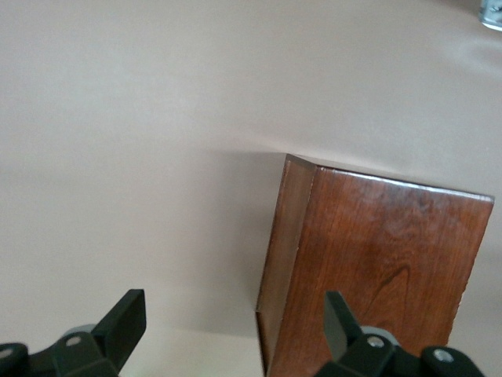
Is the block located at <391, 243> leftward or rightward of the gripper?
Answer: right
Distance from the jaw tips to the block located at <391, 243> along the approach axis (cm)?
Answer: 24.7
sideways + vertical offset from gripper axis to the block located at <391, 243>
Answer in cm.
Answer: right 19.7 and down 2.9
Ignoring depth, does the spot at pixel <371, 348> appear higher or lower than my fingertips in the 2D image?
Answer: lower
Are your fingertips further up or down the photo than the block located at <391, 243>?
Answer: down
